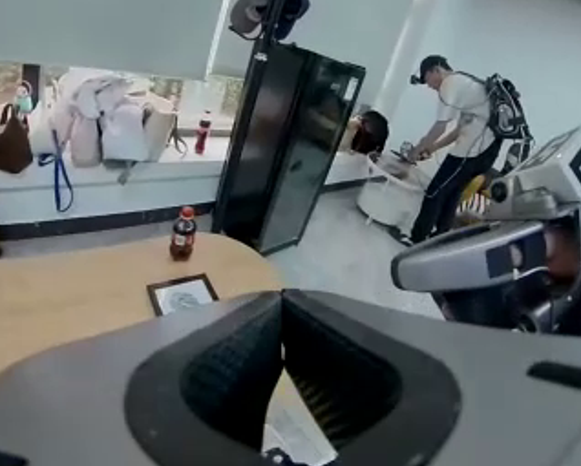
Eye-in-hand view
Straight-line distance, the spot at pixel column 344, row 0 to the spot at pixel column 411, row 19 (m)?

~0.95 m

What depth does the camera see the spot at pixel column 161, row 4 at (m)?

~0.84 m

How far is the spot at pixel column 130, row 147 from the spot at pixel column 161, row 4 (m)?

~0.65 m

Tell me how far it is between the spot at pixel column 170, row 99 and the spot at pixel column 137, row 33. (Unit: m)

~0.43 m

Estimate how far from the lens the spot at pixel column 411, row 19 is. (Unit: m)

~1.82 m

Could you estimate how far the spot at pixel column 178, row 190 is from the camera (m)?

~1.36 m

Order the spot at pixel column 137, row 33 and the spot at pixel column 344, row 0 by distance to the camera: which is closest?

the spot at pixel column 137, row 33

